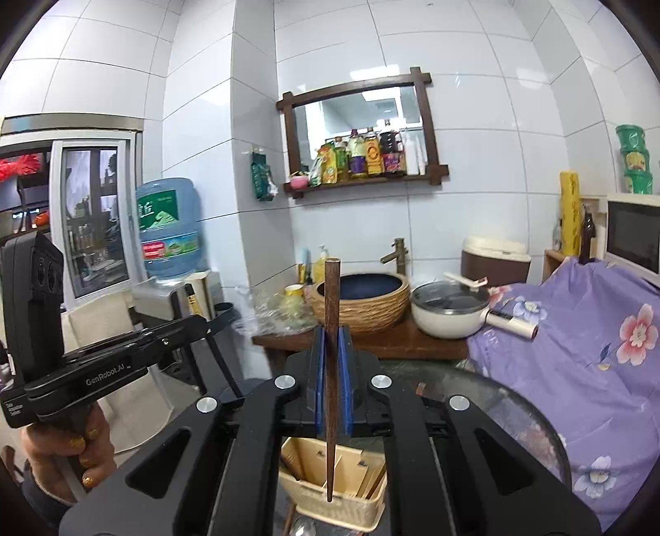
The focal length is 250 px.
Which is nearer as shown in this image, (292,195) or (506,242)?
(506,242)

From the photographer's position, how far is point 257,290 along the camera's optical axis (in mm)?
1015

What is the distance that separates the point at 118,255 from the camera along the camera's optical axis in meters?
0.867

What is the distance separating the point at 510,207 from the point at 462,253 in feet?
1.168

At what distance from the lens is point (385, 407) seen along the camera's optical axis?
7.0 centimetres

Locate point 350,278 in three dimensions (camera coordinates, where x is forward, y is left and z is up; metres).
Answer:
(1.141, -0.095, -0.055)

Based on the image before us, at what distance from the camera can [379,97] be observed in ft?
3.295

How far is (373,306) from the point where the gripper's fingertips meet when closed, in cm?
70.3

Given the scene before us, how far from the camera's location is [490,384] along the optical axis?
49.5 centimetres

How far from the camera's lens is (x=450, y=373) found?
589 mm

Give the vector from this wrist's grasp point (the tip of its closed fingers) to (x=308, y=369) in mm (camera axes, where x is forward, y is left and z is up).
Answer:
(-42, 9, -1)

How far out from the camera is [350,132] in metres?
1.085

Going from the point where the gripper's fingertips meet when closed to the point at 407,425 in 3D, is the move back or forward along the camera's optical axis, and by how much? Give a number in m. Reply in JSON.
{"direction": "back", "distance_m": 0.072}

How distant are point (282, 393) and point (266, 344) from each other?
0.934 meters

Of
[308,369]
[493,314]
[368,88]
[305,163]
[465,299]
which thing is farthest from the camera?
[305,163]

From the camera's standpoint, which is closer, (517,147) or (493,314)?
(493,314)

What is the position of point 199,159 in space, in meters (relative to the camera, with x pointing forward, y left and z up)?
(0.923, 0.565, 0.460)

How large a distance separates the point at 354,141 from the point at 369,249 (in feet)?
1.677

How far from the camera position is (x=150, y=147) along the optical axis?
0.937 m

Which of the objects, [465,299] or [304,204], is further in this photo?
[304,204]

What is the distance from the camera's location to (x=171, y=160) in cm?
98.6

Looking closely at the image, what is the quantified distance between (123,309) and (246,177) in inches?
31.57

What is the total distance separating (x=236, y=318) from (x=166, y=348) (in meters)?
0.906

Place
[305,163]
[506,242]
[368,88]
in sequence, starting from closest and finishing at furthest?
[506,242] → [368,88] → [305,163]

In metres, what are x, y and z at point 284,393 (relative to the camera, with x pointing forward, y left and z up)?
(0.073, 0.014, -0.040)

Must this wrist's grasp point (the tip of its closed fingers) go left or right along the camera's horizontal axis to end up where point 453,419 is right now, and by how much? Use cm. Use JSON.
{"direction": "right", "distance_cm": 3.5}

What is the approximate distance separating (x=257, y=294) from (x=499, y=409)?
36.34 inches
